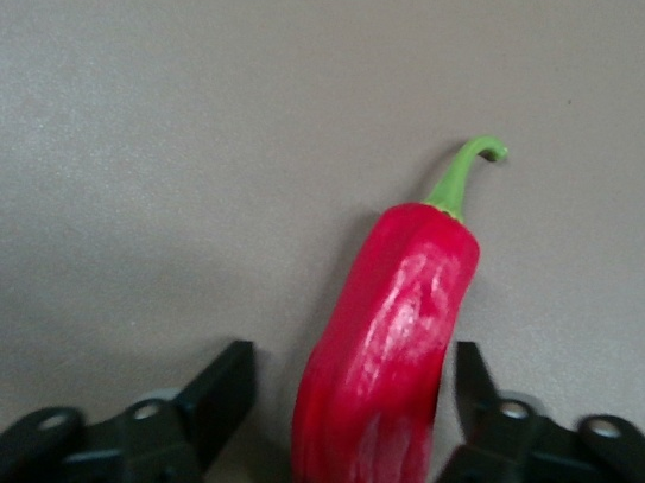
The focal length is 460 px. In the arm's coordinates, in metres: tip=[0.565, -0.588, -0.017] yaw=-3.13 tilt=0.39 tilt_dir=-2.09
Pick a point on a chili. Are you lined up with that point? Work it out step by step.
Chili: at (386, 358)
Going straight down, the gripper lands at: (354, 377)
Error right in the image ≈ 0.001 m
Error up in the image ≈ 0.010 m
Image right, in the arm's axes = (cos(yaw), sin(yaw)) = (cos(-3.13), sin(-3.13)) = (-1.000, -0.012)
Image up, in the arm's axes = (-sin(yaw), cos(yaw)) = (0.012, -1.000)
Move = error right × image right + error up × image up = 0.001 × (-1.000, -0.012) + 0.010 × (0.012, -1.000) = (-0.001, -0.010) m
Goal = tip + move = (0.565, -0.588) + (-0.001, -0.010) = (0.564, -0.598) m
Length of the move = √((-0.001)² + (-0.010)²) = 0.010 m
Lined up (within 0.02 m)? 0.010 < 0.02, so yes
